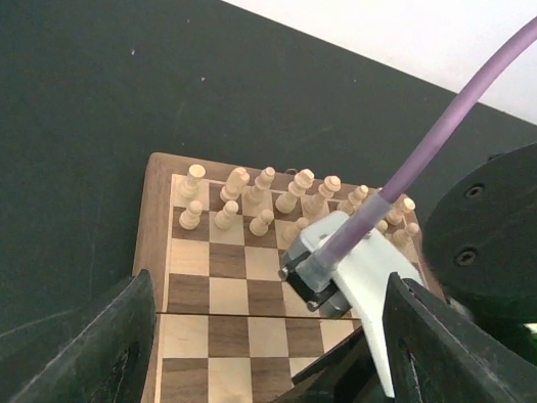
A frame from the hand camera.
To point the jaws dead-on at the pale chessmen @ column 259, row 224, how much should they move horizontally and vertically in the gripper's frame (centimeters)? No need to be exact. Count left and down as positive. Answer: (1, 12)
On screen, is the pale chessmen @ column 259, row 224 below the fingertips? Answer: no
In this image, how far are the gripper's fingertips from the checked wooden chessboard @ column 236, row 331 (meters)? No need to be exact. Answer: 0.22
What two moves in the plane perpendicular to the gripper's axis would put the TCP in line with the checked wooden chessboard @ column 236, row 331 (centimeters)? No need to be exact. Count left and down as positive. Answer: (3, 17)
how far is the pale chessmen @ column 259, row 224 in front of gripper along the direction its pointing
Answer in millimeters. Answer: 213
